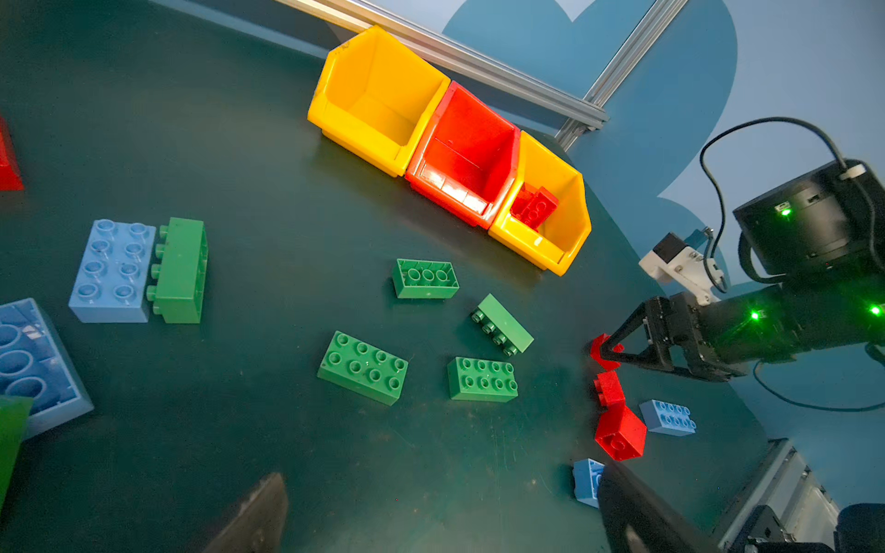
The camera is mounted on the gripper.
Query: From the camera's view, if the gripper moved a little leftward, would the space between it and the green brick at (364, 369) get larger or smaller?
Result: smaller
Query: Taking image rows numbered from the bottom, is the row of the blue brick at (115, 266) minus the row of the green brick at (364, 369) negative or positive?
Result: positive
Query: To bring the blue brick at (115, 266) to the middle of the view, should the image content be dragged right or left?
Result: right
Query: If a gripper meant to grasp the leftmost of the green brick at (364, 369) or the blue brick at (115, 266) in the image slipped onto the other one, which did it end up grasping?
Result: the green brick
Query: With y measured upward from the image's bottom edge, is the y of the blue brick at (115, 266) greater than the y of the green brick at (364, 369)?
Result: yes
